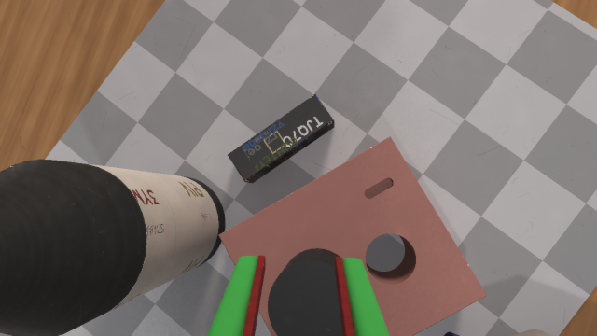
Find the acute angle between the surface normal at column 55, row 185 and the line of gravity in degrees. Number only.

62

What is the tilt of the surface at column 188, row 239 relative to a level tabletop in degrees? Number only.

90

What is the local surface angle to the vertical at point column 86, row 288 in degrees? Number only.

28

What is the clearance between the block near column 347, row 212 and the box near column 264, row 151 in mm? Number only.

21

